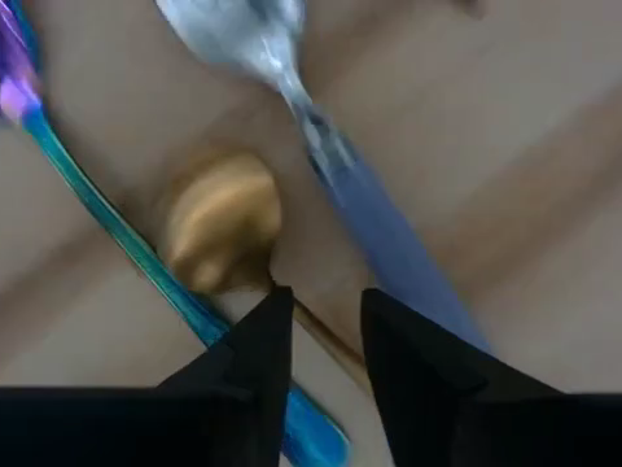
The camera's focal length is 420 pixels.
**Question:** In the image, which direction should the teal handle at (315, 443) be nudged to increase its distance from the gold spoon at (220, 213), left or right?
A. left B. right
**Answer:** B.

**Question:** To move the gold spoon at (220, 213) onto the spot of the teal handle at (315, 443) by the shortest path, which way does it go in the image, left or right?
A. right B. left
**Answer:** A.

